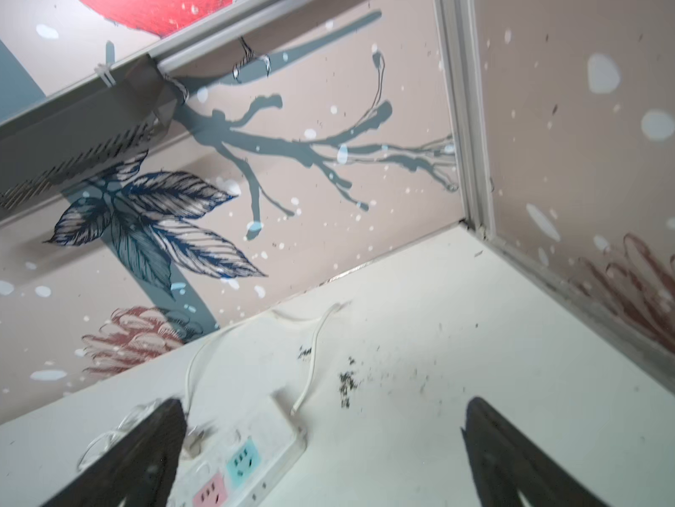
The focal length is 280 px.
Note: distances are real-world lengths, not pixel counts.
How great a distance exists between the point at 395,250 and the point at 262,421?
378 mm

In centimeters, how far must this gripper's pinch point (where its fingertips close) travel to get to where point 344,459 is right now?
26.8

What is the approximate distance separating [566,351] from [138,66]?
550 mm

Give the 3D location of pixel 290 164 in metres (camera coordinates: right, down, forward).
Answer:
(-0.083, -0.145, 0.488)

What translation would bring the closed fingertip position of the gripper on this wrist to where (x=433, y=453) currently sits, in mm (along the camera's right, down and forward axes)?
(99, 136, 193)

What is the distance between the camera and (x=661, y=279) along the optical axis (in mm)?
294

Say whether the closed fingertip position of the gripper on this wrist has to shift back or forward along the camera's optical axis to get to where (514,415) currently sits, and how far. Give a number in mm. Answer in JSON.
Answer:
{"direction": "forward", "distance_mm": 195}

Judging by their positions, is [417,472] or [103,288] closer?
[417,472]

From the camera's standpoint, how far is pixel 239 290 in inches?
22.69

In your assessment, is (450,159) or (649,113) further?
(450,159)

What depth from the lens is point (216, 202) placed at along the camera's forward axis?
49.5cm

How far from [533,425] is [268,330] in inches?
15.35

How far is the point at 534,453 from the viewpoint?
7.2 cm

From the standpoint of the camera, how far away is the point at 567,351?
12.53 inches

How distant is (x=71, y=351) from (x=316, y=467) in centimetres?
58.1

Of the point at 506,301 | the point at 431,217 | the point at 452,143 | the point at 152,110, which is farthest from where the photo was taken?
the point at 431,217

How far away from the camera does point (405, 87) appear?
0.462 meters

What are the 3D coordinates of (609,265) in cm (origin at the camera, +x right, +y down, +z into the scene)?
(31.5, 1.3, 34.5)

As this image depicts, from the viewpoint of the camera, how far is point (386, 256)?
579 millimetres

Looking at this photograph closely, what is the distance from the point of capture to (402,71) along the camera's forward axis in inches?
17.73

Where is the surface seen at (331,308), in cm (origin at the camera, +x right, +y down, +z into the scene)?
(-1.2, 8.9, 49.8)

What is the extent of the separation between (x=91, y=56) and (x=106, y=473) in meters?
0.521

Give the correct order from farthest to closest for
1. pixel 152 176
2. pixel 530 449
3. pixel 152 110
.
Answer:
pixel 152 176
pixel 152 110
pixel 530 449

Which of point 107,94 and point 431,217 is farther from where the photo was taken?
point 431,217

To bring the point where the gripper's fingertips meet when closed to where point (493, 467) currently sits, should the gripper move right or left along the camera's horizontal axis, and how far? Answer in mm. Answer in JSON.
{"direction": "right", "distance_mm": 49}

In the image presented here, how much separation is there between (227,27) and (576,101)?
16.10 inches

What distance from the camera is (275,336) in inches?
19.43
